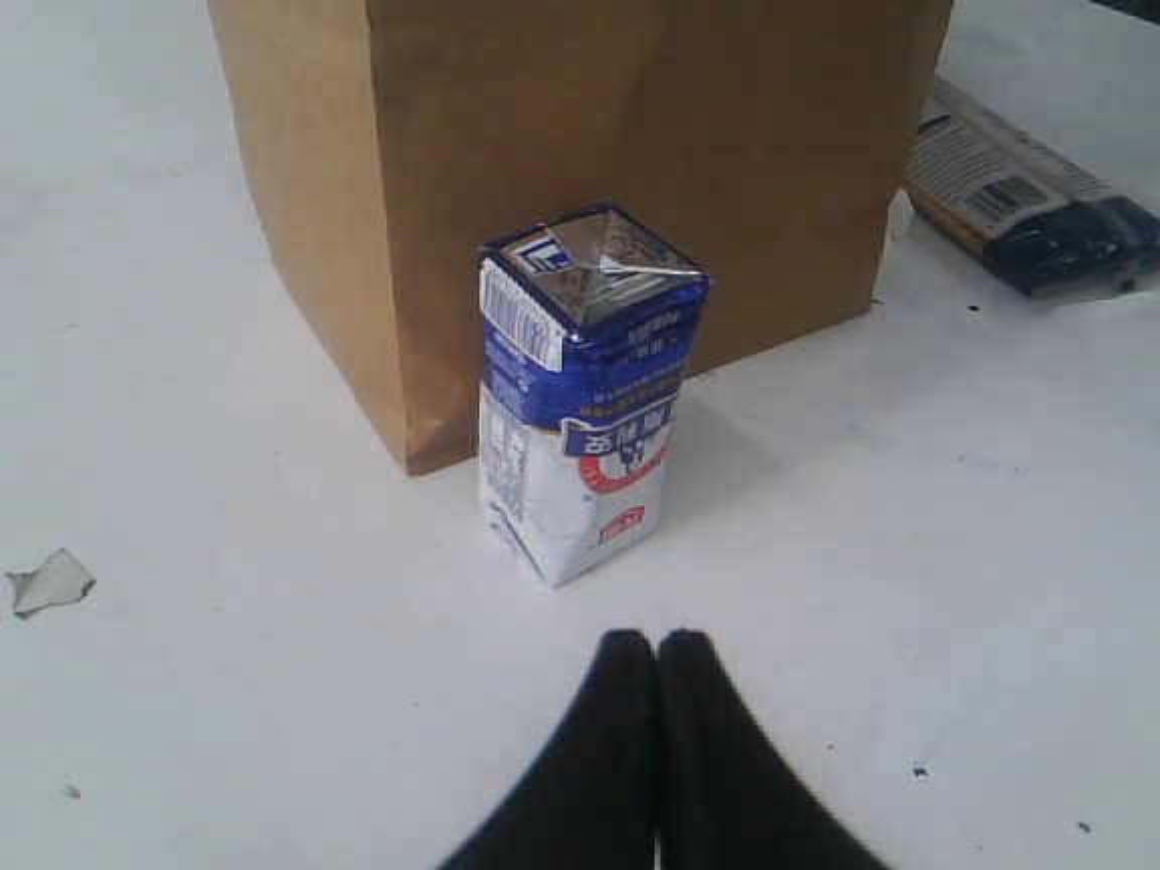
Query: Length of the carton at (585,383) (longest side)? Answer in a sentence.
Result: The real-world length of the carton at (585,383) comes to approximately 107 millimeters.
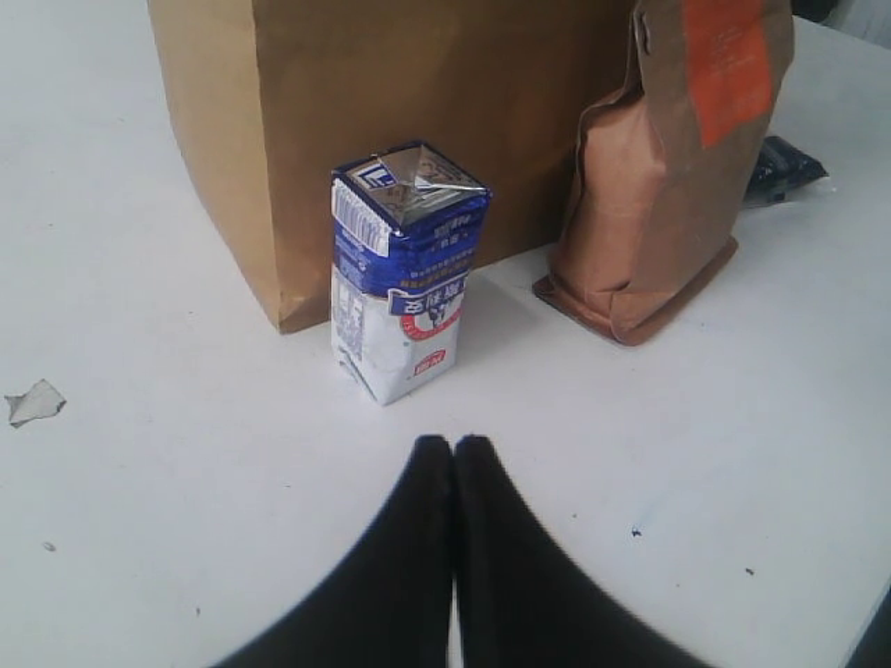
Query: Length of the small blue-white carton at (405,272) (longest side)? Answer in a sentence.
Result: The real-world length of the small blue-white carton at (405,272) comes to approximately 108 millimeters.
